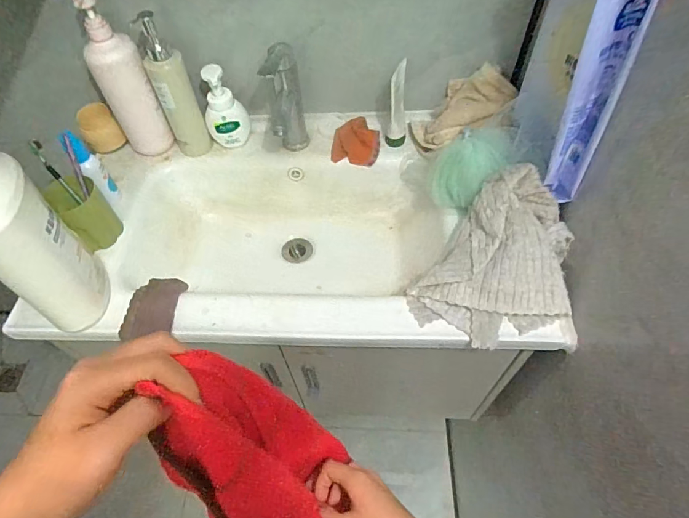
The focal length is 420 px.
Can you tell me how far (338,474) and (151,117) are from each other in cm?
68.0

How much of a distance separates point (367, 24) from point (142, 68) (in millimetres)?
384

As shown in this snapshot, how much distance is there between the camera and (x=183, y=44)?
0.741 meters

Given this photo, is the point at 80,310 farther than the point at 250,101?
No

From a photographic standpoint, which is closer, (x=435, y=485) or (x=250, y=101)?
(x=250, y=101)

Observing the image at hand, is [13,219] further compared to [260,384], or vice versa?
[13,219]

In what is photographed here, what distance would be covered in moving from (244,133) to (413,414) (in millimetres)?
932

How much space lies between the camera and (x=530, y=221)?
1.886 feet

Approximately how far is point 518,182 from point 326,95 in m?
0.410

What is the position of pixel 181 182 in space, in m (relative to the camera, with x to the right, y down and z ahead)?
(-0.320, -0.149, 0.816)

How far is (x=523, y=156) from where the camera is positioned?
0.627 metres

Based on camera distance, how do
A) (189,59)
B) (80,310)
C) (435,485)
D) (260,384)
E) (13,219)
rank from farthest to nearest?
(435,485) > (189,59) > (80,310) > (13,219) > (260,384)

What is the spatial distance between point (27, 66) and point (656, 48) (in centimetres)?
99.6

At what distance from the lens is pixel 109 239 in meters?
0.687

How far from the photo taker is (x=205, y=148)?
82.2 cm

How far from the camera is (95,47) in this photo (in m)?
0.640

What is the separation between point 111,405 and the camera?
21.1cm

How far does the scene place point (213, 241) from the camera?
0.822 meters

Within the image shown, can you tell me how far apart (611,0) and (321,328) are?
0.483 meters

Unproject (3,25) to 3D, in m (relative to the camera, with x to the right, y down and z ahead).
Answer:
(-0.592, -0.404, 0.717)

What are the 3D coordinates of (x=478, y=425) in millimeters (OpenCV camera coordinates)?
(320, 400, 1011)

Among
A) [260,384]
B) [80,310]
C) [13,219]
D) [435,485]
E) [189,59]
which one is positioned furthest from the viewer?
[435,485]

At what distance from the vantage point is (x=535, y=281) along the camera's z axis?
1.838 ft
